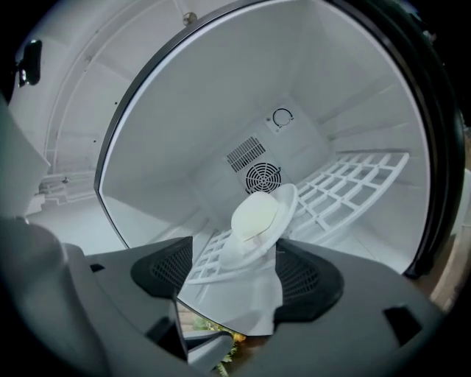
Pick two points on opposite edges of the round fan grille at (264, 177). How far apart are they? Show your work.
Actual size ≈ 8.3 cm
Endpoints: (245, 179), (280, 176)
Size in the image = √((280 - 245)² + (179 - 176)²) = 35 px
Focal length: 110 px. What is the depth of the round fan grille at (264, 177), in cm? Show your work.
Depth = focal length × actual size / size in the image = 110 × 8.3 / 35 = 26.1 cm
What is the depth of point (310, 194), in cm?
15.4
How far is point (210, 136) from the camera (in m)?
0.197
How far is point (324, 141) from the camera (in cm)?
20.3
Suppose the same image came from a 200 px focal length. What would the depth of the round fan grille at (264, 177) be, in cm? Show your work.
Depth = focal length × actual size / size in the image = 200 × 8.3 / 35 = 47.4 cm
